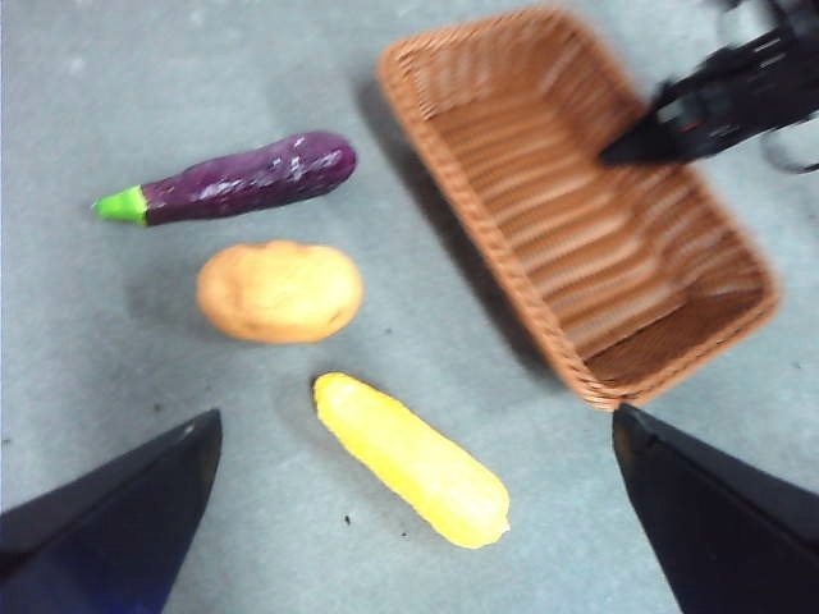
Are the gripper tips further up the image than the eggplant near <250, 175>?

no

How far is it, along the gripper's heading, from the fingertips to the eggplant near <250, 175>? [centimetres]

26.9

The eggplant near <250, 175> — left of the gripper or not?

yes

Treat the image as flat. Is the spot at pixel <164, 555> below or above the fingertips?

below

